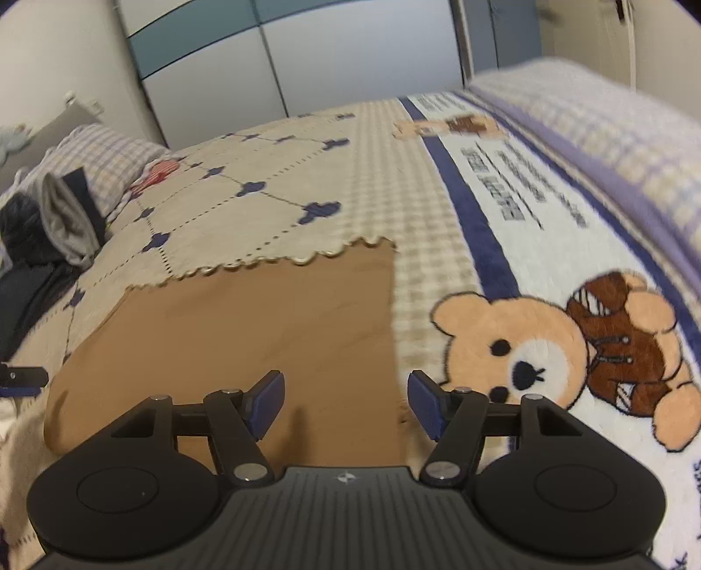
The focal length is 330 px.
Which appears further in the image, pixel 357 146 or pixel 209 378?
pixel 357 146

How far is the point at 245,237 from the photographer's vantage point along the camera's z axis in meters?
0.431

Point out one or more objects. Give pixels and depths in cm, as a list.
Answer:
- checked pillow (100, 149): 72.7 cm
- bear-print blanket (548, 350): 19.8 cm

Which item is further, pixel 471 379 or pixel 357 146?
pixel 357 146

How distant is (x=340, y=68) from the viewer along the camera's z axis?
48.24 inches

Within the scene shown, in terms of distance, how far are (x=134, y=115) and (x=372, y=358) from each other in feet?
6.256

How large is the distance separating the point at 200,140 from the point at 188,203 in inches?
47.47

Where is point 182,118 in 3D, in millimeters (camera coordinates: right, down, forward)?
(-880, -969, 1413)

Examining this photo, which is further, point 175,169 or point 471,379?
point 175,169

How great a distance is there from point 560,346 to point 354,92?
1.487 m

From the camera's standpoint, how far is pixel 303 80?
1.277 meters

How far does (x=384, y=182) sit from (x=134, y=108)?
172.6 centimetres

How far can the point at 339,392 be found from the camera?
21.4 centimetres

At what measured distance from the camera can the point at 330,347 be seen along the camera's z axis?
0.244m

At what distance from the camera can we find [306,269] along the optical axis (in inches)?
13.13

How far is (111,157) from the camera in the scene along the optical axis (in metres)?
0.744

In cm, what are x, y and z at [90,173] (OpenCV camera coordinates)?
(-72.5, -35.3, 66.4)

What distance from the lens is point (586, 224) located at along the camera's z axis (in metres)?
0.287
